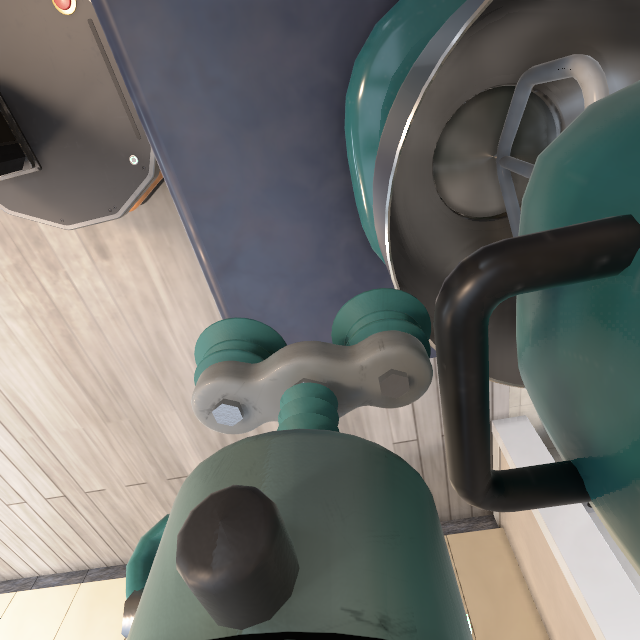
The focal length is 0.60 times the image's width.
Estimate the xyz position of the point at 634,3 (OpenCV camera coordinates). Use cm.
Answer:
(16.2, -16.3, 20.3)

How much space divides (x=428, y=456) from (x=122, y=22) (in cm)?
188.1

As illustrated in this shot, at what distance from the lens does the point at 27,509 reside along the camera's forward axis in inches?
79.93

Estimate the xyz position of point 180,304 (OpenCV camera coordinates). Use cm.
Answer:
(-50.5, -5.6, 142.7)

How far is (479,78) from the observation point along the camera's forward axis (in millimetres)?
254

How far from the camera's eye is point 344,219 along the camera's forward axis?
36.1cm

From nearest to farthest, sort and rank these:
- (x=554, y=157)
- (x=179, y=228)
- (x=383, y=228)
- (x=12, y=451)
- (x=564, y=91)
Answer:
(x=554, y=157)
(x=383, y=228)
(x=564, y=91)
(x=179, y=228)
(x=12, y=451)

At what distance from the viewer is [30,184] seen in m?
0.967

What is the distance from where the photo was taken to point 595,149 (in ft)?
0.280

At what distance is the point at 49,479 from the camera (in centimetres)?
191.2

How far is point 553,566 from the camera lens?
4.433 feet

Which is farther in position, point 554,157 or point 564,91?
point 564,91

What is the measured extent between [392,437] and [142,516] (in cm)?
138.0

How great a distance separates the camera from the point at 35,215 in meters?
1.005

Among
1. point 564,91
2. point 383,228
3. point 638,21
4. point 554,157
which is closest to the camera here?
point 554,157

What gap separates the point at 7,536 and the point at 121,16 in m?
2.805

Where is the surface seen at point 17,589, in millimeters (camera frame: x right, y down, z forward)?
(-1768, 1575, 2305)

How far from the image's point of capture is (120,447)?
180.1 centimetres

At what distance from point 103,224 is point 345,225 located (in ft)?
3.897

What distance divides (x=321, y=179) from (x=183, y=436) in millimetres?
1677

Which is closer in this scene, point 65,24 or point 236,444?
point 236,444

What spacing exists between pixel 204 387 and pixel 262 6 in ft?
0.980

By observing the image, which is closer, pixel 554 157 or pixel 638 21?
pixel 554 157
